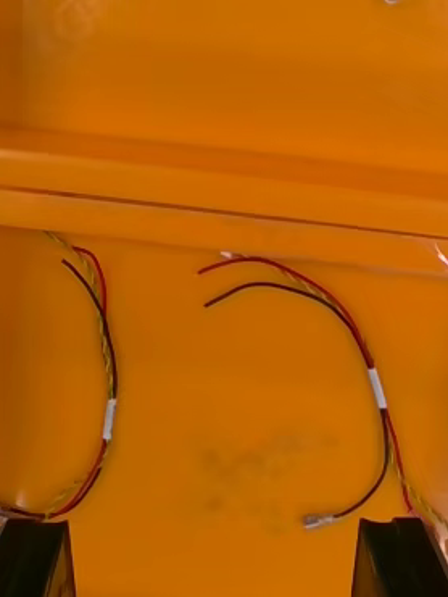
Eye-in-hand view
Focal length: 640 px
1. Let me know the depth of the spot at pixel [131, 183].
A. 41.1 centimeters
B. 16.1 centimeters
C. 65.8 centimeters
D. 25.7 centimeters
D. 25.7 centimeters
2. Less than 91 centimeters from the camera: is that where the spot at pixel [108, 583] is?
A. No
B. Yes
B. Yes
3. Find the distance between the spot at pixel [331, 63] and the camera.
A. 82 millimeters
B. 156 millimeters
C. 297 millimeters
C. 297 millimeters
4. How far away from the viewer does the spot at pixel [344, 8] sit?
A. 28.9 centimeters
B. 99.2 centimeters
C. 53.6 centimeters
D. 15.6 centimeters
A. 28.9 centimeters
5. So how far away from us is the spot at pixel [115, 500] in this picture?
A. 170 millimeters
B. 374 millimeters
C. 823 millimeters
B. 374 millimeters
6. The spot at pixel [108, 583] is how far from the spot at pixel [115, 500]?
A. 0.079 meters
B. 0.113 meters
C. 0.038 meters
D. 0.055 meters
D. 0.055 meters
